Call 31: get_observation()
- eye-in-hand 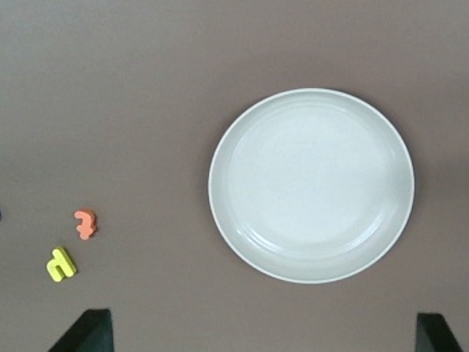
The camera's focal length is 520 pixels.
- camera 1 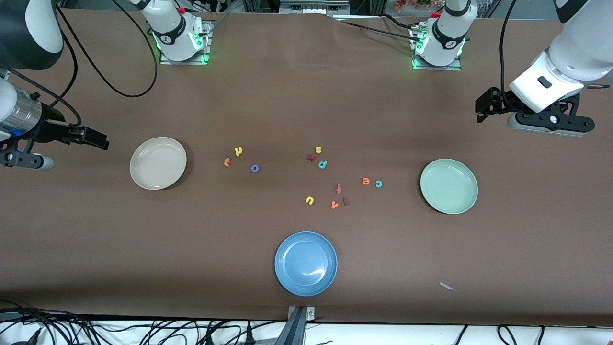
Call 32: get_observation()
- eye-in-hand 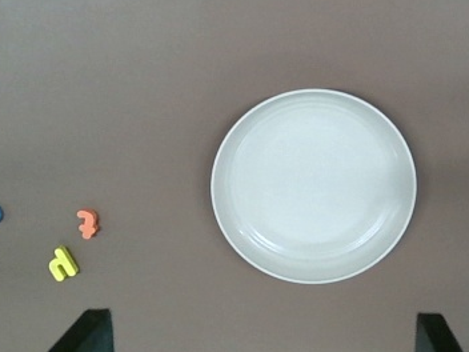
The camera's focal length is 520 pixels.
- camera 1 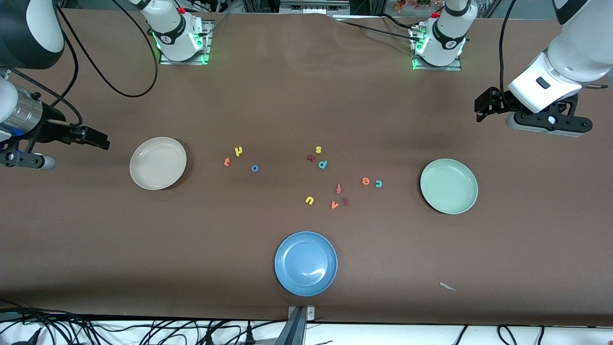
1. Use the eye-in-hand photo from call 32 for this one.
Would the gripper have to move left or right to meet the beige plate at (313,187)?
My answer: right.
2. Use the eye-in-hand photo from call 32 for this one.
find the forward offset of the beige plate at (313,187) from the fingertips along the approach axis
Roughly 14 inches ahead of the tips.
